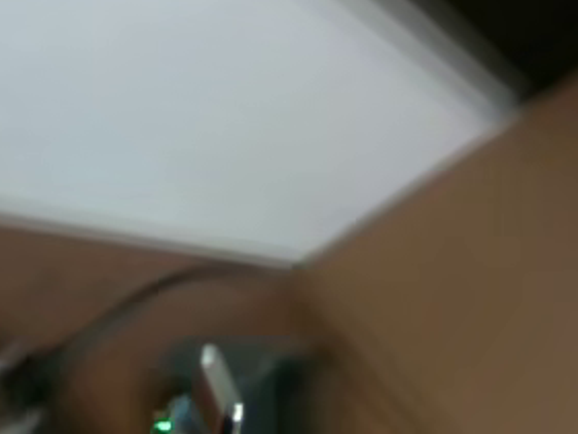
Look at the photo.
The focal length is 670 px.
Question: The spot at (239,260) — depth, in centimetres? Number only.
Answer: 89.2

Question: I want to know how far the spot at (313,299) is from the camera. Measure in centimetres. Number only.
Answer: 99.5

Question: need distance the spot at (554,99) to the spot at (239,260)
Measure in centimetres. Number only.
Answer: 46.0

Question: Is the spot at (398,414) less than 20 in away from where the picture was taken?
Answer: No

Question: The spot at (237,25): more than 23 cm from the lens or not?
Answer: Yes

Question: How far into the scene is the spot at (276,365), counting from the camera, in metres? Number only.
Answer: 0.247

